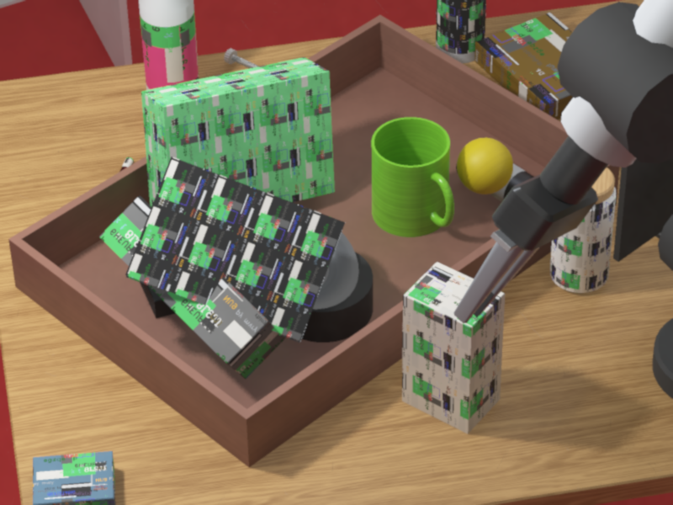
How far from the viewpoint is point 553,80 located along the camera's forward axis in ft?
9.602

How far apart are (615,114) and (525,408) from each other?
53.2 cm

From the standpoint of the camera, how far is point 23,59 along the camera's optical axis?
445.3 centimetres

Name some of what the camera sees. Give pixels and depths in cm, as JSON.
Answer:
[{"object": "book", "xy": [235, 245], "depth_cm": 255.2}, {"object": "box", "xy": [450, 350], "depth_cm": 246.0}]

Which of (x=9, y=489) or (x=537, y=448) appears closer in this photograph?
(x=537, y=448)

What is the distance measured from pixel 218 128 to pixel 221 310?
0.254 m

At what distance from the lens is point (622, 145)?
2.153 m

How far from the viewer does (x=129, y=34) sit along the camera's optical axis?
177.39 inches

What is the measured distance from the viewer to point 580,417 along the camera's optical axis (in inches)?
100.10

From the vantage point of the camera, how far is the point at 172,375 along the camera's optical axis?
2.522m

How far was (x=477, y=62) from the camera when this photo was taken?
3005 millimetres

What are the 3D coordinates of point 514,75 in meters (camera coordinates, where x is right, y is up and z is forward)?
(0.224, 0.223, 2.935)

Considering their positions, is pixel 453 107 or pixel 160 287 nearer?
pixel 160 287

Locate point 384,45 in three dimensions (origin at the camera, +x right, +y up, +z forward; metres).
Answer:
(0.061, 0.263, 2.972)

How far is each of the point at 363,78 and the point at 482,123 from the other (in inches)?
7.09

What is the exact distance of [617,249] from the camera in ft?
8.457

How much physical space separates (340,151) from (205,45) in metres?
1.644

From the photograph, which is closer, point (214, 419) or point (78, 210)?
point (214, 419)
